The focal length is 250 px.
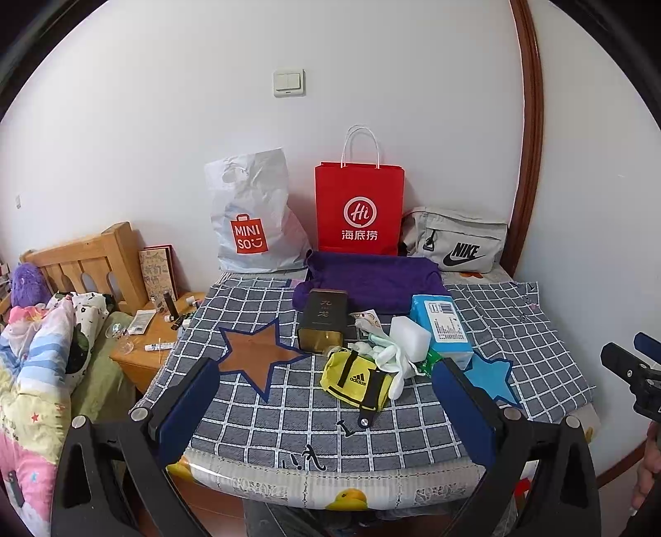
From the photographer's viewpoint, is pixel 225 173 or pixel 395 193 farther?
pixel 395 193

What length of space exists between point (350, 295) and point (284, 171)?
327mm

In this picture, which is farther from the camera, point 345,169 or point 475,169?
point 475,169

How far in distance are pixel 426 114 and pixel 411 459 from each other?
82.8cm

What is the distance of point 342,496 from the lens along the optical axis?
9.68 inches

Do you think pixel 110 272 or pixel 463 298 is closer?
pixel 463 298

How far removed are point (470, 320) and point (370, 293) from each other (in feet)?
0.82

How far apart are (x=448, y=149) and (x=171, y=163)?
893 mm

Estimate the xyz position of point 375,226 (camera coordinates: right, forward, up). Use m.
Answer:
(0.132, 0.662, 0.163)

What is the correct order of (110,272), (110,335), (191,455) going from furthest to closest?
(110,272)
(110,335)
(191,455)

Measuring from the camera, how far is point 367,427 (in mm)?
332

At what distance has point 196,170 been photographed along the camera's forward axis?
2.225ft

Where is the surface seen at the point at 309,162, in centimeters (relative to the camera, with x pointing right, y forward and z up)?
(-5.1, 68.0, 36.3)

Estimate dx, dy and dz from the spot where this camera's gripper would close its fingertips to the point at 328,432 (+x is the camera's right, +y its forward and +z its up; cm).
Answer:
(0.3, 19.5, -17.6)

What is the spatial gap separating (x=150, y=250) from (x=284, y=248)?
589 mm

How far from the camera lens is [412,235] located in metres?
0.70

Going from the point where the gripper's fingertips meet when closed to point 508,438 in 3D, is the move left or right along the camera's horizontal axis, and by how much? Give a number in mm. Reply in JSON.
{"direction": "right", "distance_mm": 56}

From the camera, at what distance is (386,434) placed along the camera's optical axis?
32.1 centimetres

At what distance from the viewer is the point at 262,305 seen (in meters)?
0.57

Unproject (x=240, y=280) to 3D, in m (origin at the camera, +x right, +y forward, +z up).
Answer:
(-0.228, 0.649, 0.019)

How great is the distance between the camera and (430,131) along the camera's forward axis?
0.61m

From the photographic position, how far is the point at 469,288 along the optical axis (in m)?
0.63

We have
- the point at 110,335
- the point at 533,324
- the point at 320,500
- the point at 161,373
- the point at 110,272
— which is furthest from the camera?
the point at 110,272

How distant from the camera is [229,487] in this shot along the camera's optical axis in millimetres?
250

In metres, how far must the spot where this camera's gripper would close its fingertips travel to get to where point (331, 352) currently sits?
0.28

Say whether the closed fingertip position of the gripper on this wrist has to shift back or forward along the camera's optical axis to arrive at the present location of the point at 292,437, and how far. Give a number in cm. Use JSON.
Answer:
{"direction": "forward", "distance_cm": 18.8}

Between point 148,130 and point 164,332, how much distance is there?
0.70 metres
